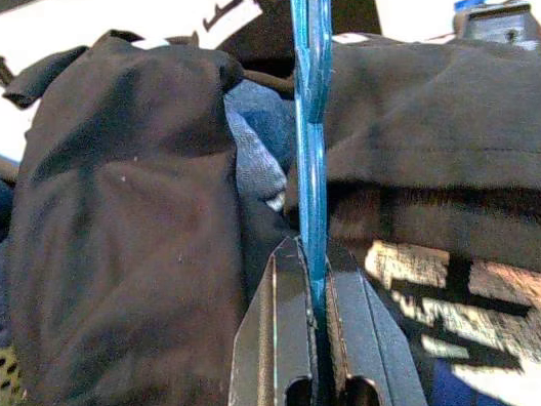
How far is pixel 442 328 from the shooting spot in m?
0.128

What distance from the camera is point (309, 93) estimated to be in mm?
86

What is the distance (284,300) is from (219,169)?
0.071m

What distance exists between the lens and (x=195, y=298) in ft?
0.375

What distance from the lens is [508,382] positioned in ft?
0.386

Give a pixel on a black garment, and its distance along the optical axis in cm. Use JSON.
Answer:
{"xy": [131, 218], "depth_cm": 14.0}

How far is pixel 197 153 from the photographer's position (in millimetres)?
148

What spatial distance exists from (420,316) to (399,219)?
1.20 inches

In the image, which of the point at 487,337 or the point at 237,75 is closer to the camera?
the point at 487,337

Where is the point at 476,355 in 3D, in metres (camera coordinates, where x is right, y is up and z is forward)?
(0.061, -0.045, 0.123)

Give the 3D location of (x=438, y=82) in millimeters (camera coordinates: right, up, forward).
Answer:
(53, 39, 131)

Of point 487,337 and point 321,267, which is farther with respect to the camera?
point 487,337

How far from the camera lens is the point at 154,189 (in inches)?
5.61

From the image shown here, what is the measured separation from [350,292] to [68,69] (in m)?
0.163

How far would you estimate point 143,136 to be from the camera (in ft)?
0.497

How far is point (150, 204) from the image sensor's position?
14.1 cm

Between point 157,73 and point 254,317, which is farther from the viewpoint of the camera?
point 157,73

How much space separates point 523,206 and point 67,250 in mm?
136
